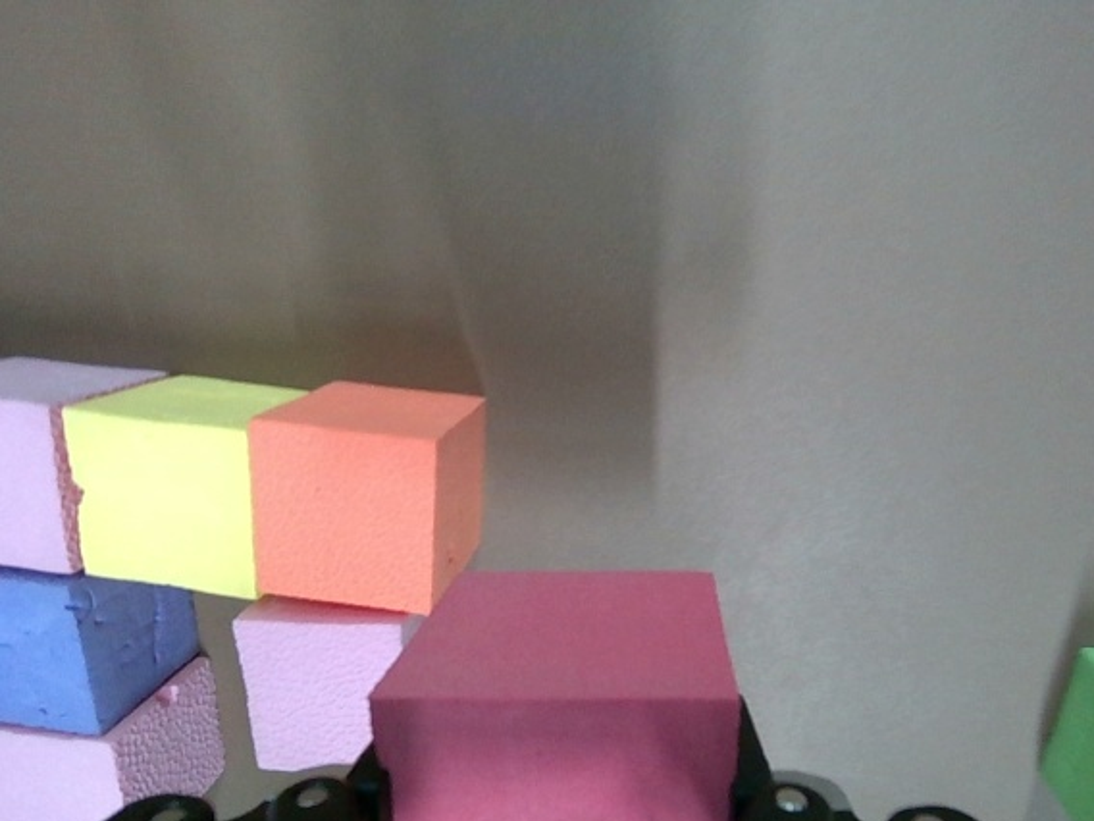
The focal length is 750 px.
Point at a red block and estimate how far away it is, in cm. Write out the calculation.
Position in the image: (559, 712)
Endpoints: (378, 748), (736, 748)
Span in pixels = 736 - 378 = 358 px
Real span ≈ 6.0 cm
Distance from the camera = focal length * real span / span in pixels = 750 * 6.0 / 358 = 12.6 cm
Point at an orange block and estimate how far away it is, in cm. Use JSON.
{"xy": [366, 471], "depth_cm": 22.9}
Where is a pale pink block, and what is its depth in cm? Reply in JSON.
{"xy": [62, 781], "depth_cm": 27.7}
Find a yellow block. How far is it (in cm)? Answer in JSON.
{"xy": [160, 448], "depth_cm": 23.6}
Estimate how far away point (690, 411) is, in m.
0.276
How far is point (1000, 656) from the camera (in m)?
0.294
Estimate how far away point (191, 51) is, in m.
0.254
